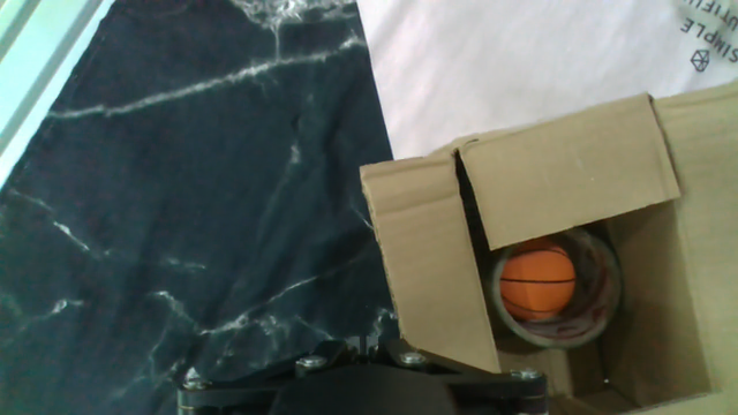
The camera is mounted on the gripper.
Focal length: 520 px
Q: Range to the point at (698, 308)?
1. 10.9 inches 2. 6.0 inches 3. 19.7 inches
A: 1
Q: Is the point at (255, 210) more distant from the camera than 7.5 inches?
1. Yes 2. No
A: 1
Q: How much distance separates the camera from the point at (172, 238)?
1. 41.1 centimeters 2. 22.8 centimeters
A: 1
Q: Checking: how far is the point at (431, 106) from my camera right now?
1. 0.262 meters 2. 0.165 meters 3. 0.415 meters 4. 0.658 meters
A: 3
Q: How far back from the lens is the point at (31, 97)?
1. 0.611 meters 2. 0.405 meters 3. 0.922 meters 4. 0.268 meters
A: 2
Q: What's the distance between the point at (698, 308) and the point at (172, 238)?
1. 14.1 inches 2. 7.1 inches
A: 1
